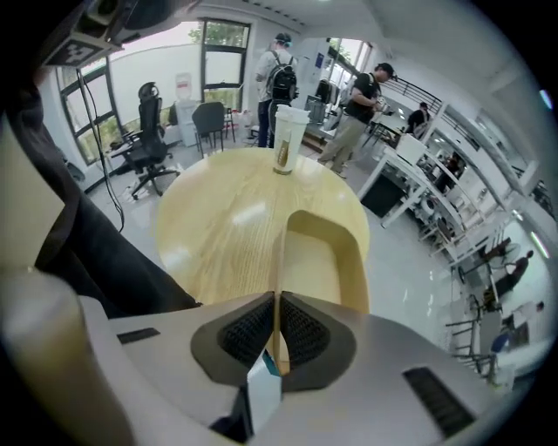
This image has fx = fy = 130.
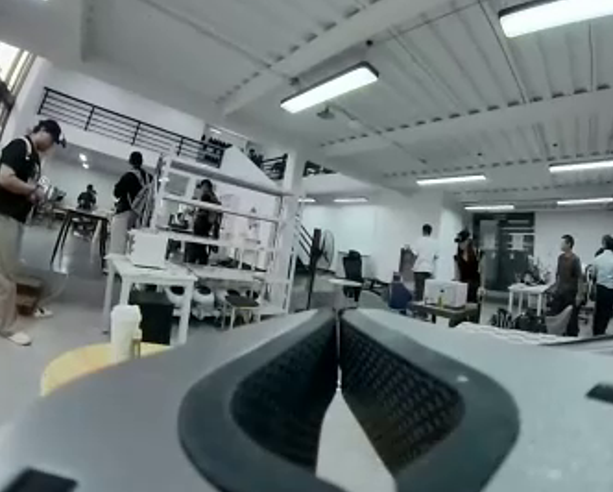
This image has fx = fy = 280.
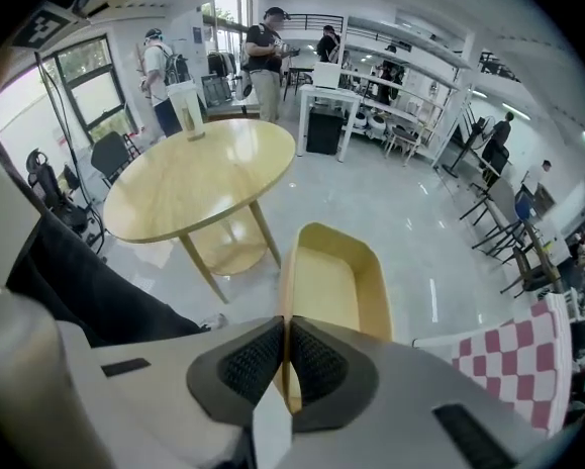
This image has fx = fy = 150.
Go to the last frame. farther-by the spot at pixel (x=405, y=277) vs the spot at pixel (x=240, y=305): 135 mm.
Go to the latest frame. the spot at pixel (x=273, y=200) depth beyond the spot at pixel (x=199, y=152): 935 mm.
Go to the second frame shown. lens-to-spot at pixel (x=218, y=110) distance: 3560 mm.
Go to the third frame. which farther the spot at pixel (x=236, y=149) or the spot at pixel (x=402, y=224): The spot at pixel (x=402, y=224).
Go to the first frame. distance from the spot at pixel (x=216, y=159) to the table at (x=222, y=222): 288 mm.
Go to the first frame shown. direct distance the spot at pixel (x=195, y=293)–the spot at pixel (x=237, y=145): 2526 mm.
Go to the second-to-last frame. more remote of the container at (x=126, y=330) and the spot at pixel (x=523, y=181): The spot at pixel (x=523, y=181).
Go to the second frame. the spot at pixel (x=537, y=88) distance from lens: 1929 mm.
